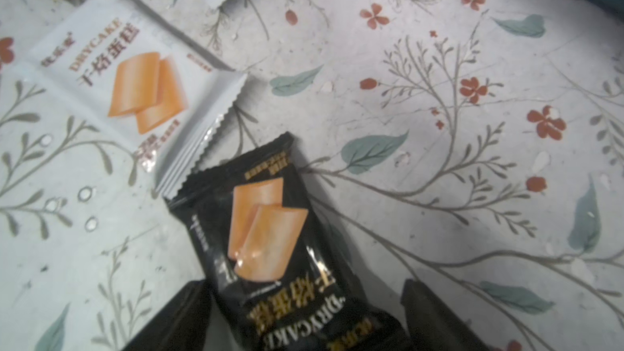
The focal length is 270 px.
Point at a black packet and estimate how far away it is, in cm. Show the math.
Position in the image: (317, 339)
Edge pixels: (220, 309), (336, 251)
Size in the image = √((336 - 220)² + (309 - 251)²) = 130 px
Actual size ≈ 4.2 cm
Depth = focal length × actual size / size in the image = 270 × 4.2 / 130 = 8.7 cm
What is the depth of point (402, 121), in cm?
12.4
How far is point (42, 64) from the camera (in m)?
0.11
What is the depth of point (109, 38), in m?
0.11
